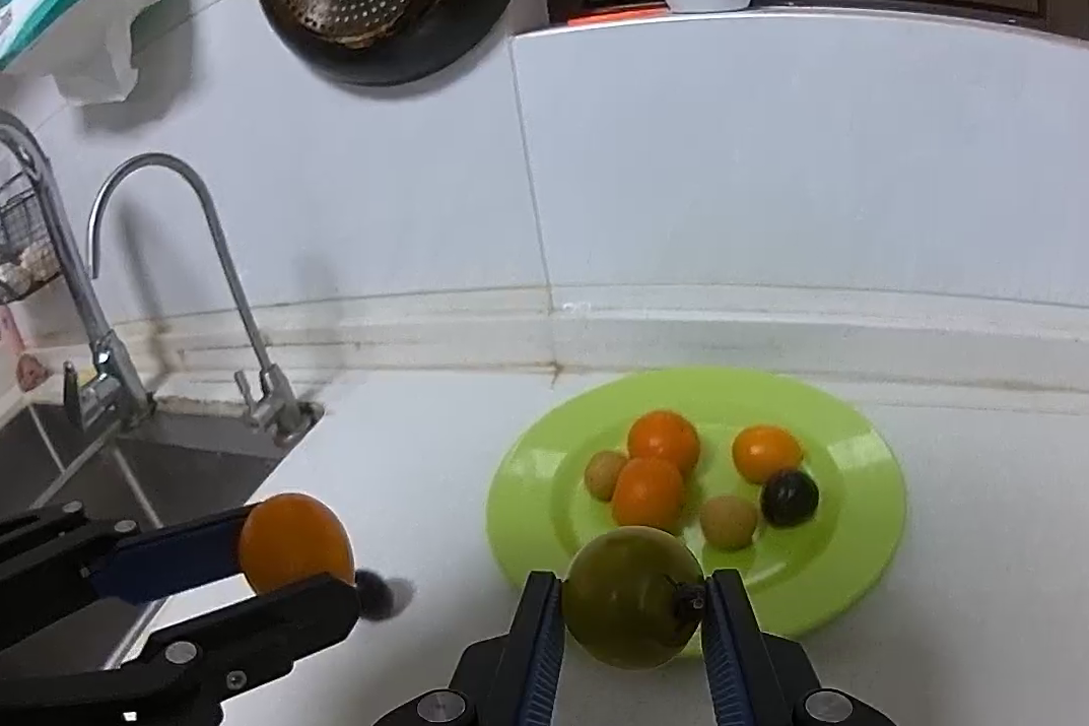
Q1. If the image were rotated 180 degrees in its own plane, which side of the green-yellow round fruit at <634, 611> would the small dark fruit at <371, 594> be on, right or left?
A1. right

Q2. Suppose the lens is sharp at the distance of the green-yellow round fruit at <634, 611>. Is the small dark fruit at <371, 594> blurry from being in front of the focus or behind the focus?
A2. behind the focus

Q3. From the camera's view, which of left or right makes the statement 'the green-yellow round fruit at <634, 611> lies to the ___ of the small dark fruit at <371, 594>' untrue?
A3. left

